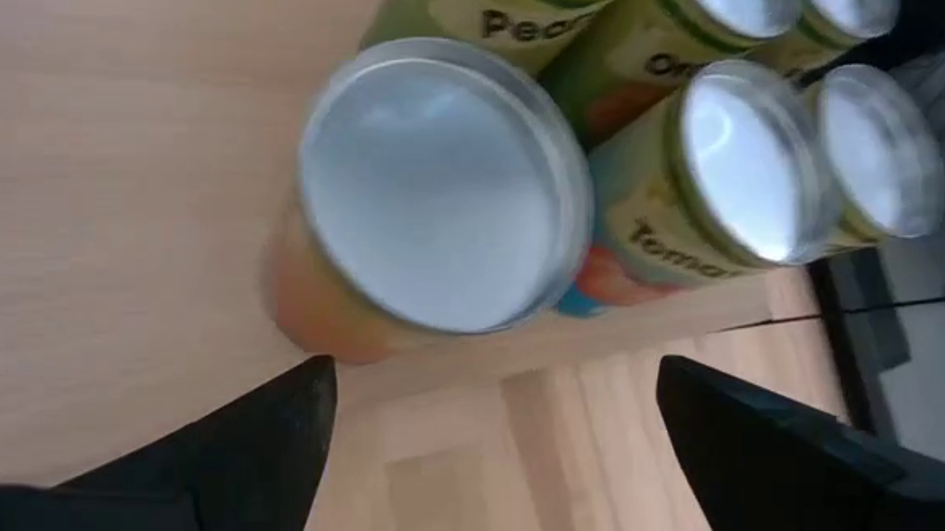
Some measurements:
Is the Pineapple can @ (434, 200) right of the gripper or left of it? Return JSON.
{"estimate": "left"}
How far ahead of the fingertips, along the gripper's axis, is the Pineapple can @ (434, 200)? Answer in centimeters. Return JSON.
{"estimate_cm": 1.4}
